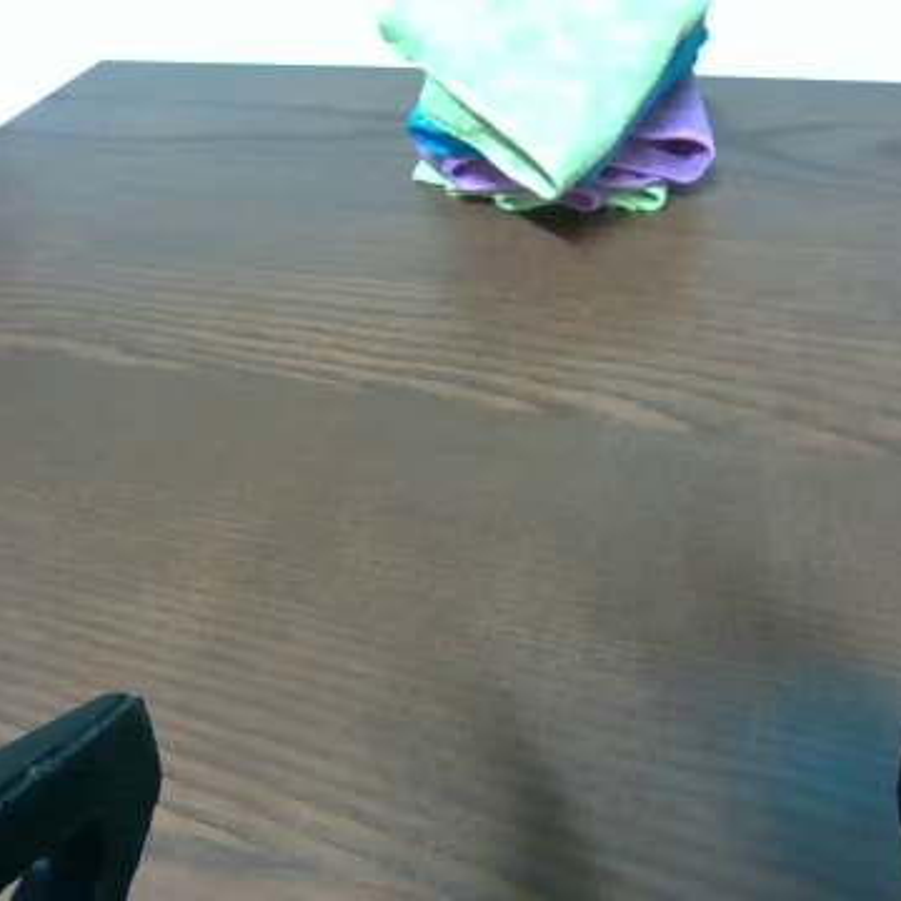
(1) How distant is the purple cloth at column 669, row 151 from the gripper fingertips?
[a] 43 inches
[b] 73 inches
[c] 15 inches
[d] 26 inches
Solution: [c]
